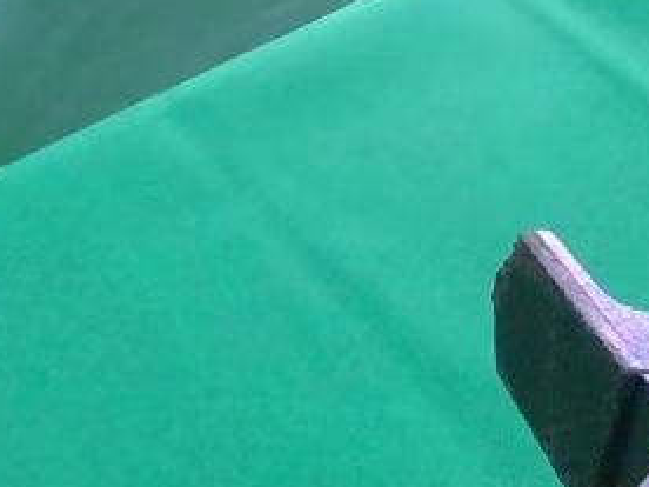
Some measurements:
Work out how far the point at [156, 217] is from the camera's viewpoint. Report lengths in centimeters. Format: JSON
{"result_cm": 53.2}
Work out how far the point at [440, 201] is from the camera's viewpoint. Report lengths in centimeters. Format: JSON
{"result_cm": 58.3}
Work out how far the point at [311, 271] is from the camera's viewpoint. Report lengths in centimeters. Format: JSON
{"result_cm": 54.1}
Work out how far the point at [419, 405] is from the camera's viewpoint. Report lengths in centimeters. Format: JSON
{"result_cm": 51.9}
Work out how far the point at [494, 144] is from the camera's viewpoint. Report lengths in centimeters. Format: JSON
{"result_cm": 61.3}
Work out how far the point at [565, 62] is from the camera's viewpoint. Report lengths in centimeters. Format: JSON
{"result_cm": 66.1}
